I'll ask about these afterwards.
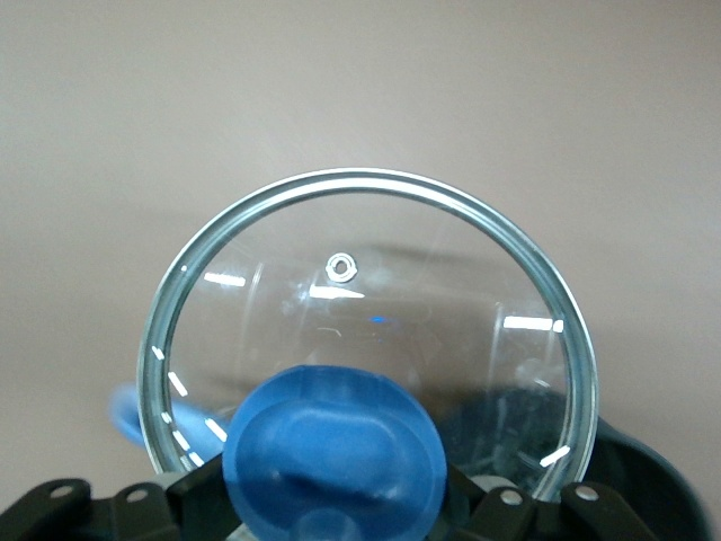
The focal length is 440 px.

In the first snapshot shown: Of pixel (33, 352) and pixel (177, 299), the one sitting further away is pixel (33, 352).
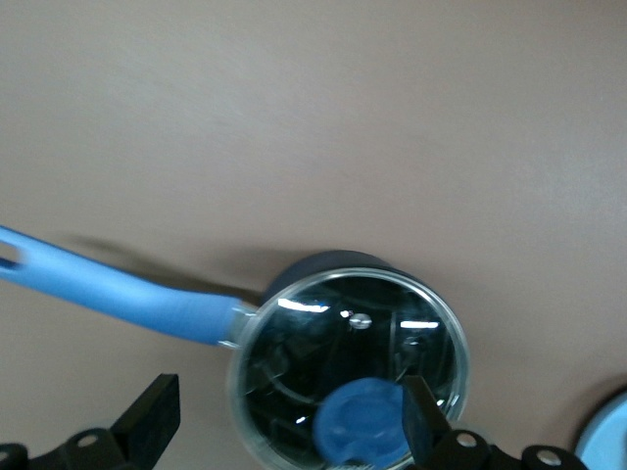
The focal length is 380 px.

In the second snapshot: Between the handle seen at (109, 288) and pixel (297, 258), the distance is 15 centimeters.
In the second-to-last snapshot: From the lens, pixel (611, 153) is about 30 centimeters away.
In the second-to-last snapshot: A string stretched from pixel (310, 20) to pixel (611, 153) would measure 23 centimeters.
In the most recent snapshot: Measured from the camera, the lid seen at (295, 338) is 26 centimeters away.
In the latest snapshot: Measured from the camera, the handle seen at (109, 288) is 24 centimeters away.
